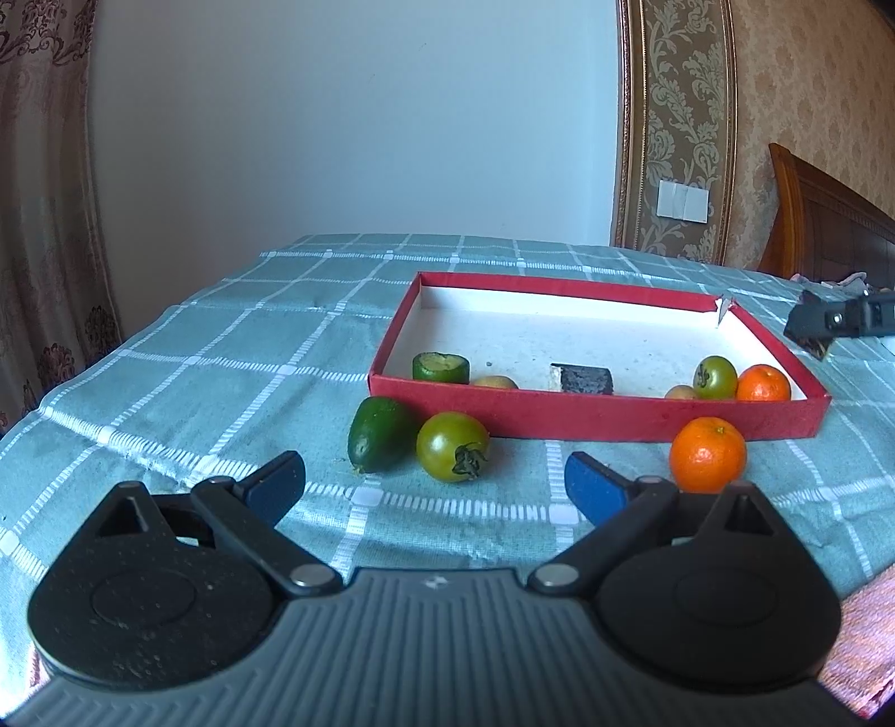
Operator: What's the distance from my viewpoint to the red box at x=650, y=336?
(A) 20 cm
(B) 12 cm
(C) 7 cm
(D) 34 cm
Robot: (D) 34 cm
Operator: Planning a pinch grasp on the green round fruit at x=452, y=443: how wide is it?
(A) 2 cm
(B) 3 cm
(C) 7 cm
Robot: (B) 3 cm
